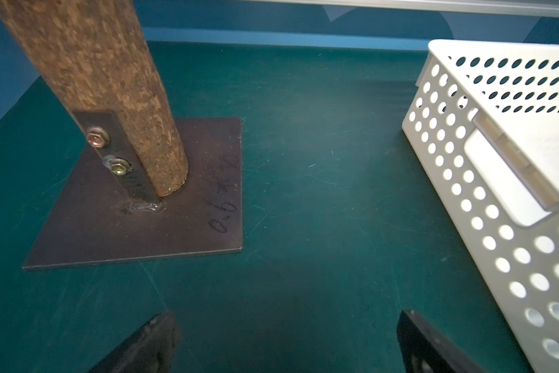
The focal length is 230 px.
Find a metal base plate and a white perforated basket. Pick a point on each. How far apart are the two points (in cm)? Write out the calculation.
Metal base plate: at (93, 231), depth ~ 16.1 cm
White perforated basket: at (540, 125), depth ~ 26.4 cm
Offset across the image ~ 43.6 cm
Depth offset = 26.4 - 16.1 = 10.3 cm
Total distance = sqrt(offset across the image**2 + depth offset**2) = sqrt(43.6**2 + 10.3**2) = 44.8 cm
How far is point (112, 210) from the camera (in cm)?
17.0
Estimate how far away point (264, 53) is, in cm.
33.1
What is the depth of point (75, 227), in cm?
16.2
